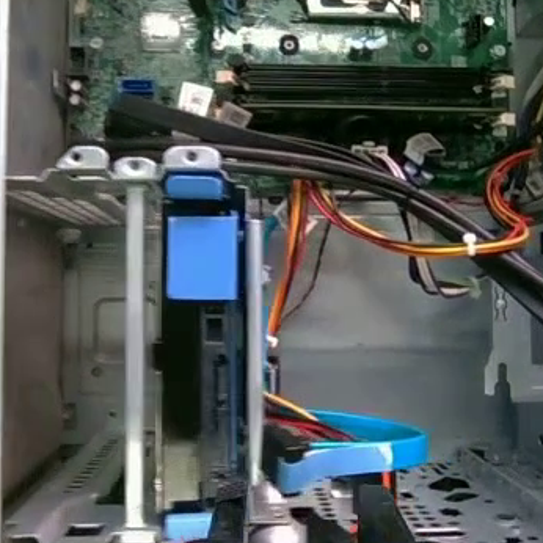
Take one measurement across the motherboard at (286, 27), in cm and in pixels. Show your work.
Real size ≈ 24.5 cm
Opposite edges: (69, 27), (507, 27)
Size in the image = 507 - 69 = 438 px
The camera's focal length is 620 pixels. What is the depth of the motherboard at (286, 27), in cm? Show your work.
Distance from the camera = focal length · real size / size in the image = 620 · 24.5 / 438 = 34.7 cm
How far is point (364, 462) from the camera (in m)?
0.166
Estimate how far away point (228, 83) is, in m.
0.323
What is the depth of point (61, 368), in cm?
33.2
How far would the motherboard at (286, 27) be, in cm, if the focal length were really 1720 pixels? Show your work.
Distance from the camera = focal length · real size / size in the image = 1720 · 24.5 / 438 = 96.2 cm
